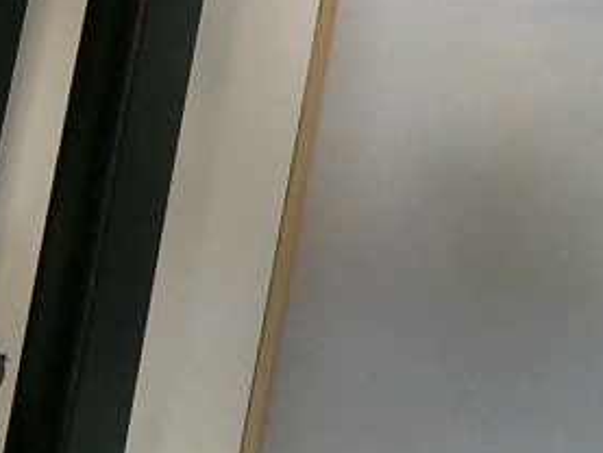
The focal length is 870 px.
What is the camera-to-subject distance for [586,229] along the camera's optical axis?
0.735ft

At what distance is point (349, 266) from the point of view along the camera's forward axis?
0.244 m

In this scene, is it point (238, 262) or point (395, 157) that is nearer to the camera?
point (238, 262)

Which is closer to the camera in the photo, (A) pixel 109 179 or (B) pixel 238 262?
(A) pixel 109 179

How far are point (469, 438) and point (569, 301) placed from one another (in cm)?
4.4

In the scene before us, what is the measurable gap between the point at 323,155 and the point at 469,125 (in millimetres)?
42

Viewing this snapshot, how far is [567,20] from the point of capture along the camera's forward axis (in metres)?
0.230

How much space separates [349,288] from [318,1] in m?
0.081

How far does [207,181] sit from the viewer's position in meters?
0.197

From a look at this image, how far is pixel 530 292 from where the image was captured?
0.746 feet

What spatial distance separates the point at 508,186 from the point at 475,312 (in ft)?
0.112

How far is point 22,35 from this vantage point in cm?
11.5

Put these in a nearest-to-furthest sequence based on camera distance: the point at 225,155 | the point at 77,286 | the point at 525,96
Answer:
the point at 77,286 → the point at 225,155 → the point at 525,96

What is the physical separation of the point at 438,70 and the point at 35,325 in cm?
17.7

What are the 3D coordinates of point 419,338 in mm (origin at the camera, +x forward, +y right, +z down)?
(236, 31, 30)

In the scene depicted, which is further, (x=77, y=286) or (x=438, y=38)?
(x=438, y=38)

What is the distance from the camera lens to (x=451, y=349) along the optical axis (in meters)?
0.233

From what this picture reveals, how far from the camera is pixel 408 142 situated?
24.1cm

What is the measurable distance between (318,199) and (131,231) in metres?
0.163

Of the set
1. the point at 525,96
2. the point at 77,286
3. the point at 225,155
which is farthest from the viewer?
the point at 525,96

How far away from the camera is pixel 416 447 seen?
23.3 cm

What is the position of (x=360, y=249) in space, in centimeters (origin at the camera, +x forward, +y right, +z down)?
(24.3, 1.6, 0.6)

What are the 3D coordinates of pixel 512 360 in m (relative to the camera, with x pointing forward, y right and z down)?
(0.227, 0.054, 0.034)
